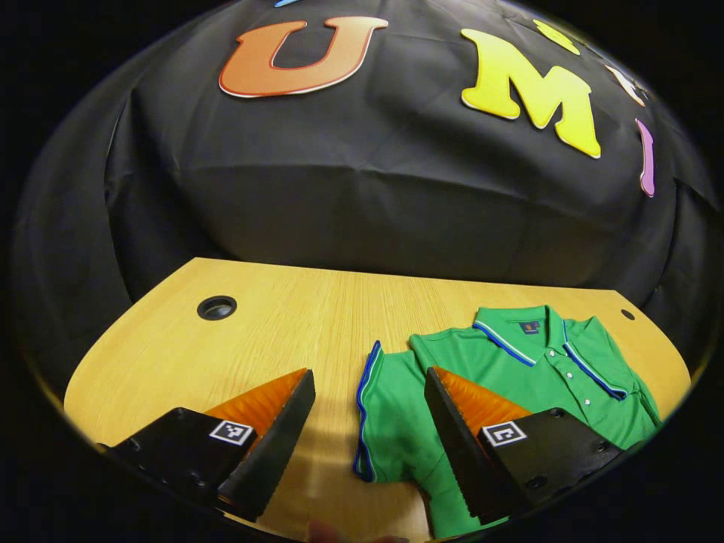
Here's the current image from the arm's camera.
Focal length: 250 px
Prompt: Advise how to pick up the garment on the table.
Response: Pinch the fabric gently at the shoulders and lift slowly so it doesn't bunch up or snag.

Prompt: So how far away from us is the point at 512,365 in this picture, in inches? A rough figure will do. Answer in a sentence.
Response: The depth of the point at 512,365 is 8 inches.

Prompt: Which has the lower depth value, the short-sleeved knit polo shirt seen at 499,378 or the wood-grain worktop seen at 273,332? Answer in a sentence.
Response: For the short-sleeved knit polo shirt seen at 499,378 versus the wood-grain worktop seen at 273,332, closer to the camera is the short-sleeved knit polo shirt.

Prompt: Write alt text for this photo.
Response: A two-fingered gripper reaches over a green polo shirt on a wooden table, with colourful letters on a black cloth behind.

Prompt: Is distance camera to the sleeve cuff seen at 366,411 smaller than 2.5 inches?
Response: no

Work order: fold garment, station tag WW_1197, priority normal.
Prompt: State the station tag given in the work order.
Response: WW_1197

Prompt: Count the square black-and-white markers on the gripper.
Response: Two markers

